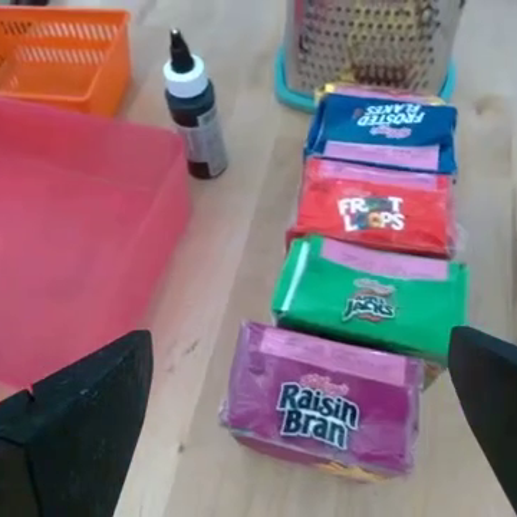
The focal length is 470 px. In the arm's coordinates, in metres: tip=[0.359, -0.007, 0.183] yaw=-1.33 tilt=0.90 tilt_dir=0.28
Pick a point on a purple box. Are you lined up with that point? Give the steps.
Purple box: pixel (319, 408)
Where the gripper would land if lowered vertically: (292, 414)
Gap right in the picture ~ 0.011 m
Gap up in the picture ~ 0.001 m
Picture right, in the arm's axes = (cos(yaw), sin(yaw)) = (cos(-1.33), sin(-1.33)) = (0.238, -0.971)
Picture up, in the arm's axes = (-sin(yaw), cos(yaw)) = (0.971, 0.238)
Move = gap right * picture right + gap up * picture up = 0.011 * (0.238, -0.971) + 0.001 * (0.971, 0.238) = (0.004, -0.010) m
Target = tip + move = (0.359, -0.007) + (0.004, -0.010) = (0.363, -0.017) m
Distance to move = sqrt(0.004**2 + (-0.010)**2) = 0.011 m
Lined up (within 0.02 m)? 0.011 < 0.02, so yes
